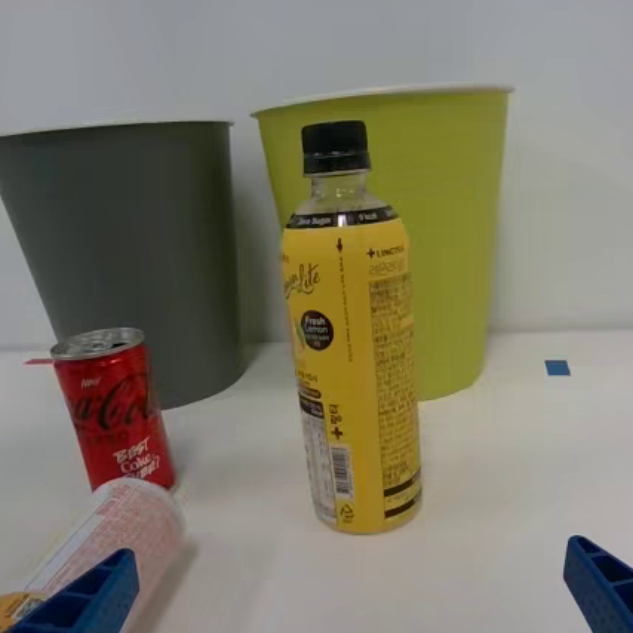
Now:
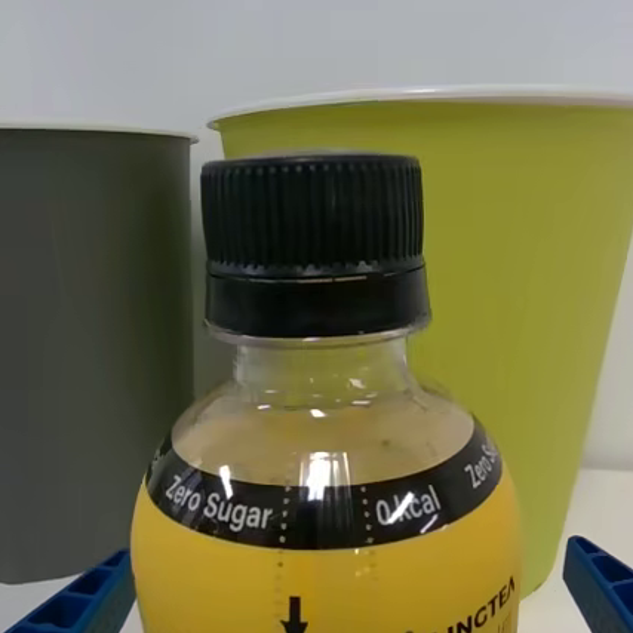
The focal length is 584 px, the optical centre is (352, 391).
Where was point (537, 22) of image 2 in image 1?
[443, 32]
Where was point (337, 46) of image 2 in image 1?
[316, 55]
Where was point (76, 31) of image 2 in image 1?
[137, 55]
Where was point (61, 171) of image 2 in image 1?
[166, 146]
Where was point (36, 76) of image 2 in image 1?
[110, 87]
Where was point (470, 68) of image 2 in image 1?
[404, 64]
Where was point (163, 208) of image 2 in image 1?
[218, 168]
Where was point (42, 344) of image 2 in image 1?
[156, 253]
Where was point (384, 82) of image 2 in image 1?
[349, 77]
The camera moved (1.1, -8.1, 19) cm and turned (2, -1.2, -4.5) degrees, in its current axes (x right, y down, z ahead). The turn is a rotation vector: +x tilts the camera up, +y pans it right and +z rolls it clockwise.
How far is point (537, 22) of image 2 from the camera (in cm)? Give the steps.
In image 1: (443, 32)
Lens distortion: small
With the camera's turn undone = (443, 32) rotated by (-2, 1.2, 4.5) degrees = (480, 67)
Shift in x = 480 - 537 = -57 px
Pixels from centre = 480 - 352 = 128 px
Depth = (focal length · move right - pixels from centre · move ahead) / shift = (584 · 1.1 - 128 · 19) / (-57) = (642.4 - 2432) / (-57) = -1789.6 / (-57) = 31.4 cm
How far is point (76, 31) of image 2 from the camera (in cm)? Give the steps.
In image 1: (137, 55)
Lens distortion: small
With the camera's turn undone = (137, 55) rotated by (-2, 1.2, 4.5) degrees = (180, 69)
Shift in x = 180 - 76 = 104 px
Pixels from centre = 180 - 352 = -172 px
Depth = (focal length · move right - pixels from centre · move ahead) / shift = (584 · 1.1 - (-172) · 19) / 104 = (642.4 - (-3268)) / 104 = 3910.4 / 104 = 37.6 cm
